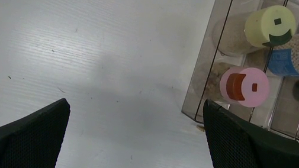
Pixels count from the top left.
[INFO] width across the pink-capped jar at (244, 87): 4.3 cm
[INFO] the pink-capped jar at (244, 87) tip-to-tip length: 7.6 cm
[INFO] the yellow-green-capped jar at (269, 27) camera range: 26.7 cm
